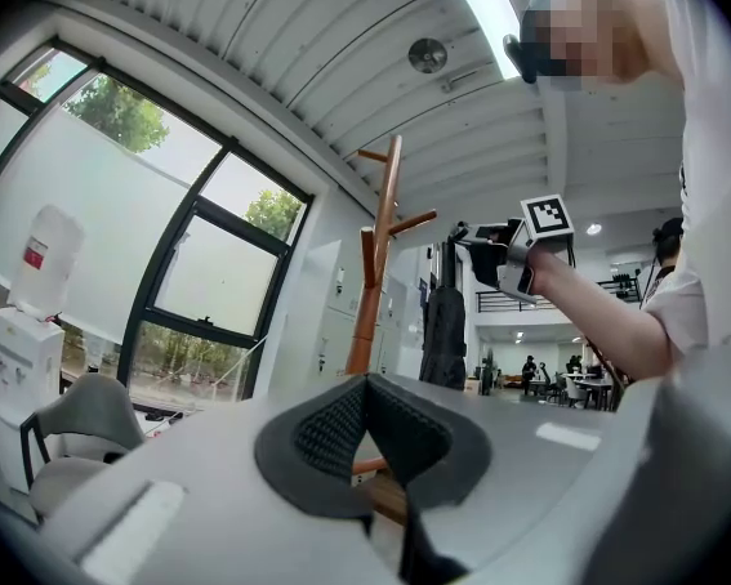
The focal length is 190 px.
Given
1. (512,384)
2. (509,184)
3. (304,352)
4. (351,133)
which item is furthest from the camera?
(512,384)

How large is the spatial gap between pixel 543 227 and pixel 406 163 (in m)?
1.921

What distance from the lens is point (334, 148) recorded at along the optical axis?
1654 mm

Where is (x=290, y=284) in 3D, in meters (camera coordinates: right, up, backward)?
(-0.605, 0.065, -1.518)

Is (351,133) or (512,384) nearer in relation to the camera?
(351,133)

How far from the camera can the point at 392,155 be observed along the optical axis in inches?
15.25

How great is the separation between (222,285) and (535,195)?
118.70 inches

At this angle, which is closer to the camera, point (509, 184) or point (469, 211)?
point (509, 184)

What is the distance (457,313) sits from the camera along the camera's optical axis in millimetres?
249

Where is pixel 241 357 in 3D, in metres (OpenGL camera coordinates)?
(-1.027, -0.552, -1.436)

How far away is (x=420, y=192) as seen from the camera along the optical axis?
2.045 meters

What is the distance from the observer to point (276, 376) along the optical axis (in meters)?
1.215

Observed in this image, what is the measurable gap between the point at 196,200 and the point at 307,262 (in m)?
0.980

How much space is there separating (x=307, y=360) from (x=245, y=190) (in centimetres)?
152.0

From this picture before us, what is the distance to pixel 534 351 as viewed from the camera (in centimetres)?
531.0

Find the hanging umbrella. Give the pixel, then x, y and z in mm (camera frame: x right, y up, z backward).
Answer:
(445, 334), at (103, -55, -240)

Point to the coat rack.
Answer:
(378, 264)

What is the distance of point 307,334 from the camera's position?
112.5cm

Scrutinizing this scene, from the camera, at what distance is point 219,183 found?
48.89 inches
